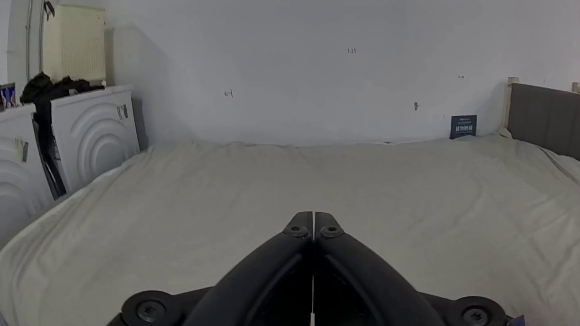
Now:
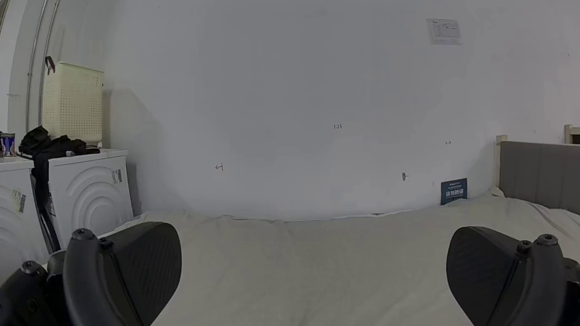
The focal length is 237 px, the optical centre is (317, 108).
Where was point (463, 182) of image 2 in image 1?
[473, 118]
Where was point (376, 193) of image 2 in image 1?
[388, 122]
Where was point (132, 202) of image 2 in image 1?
[138, 136]
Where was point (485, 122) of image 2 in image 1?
[497, 62]
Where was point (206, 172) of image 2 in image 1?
[215, 100]
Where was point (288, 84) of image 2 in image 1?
[302, 7]
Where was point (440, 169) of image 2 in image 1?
[450, 103]
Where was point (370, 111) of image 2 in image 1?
[385, 37]
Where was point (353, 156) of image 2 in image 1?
[367, 82]
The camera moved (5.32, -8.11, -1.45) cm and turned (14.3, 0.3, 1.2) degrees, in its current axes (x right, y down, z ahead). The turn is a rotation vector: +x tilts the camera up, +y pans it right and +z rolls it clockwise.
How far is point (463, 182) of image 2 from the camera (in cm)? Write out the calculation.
In image 1: (473, 118)
Lens distortion: too large to triangulate
Depth by eye ≈ 106.0 cm
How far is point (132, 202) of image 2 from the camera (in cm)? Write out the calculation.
In image 1: (138, 136)
Lens distortion: too large to triangulate
Depth by eye ≈ 99.7 cm
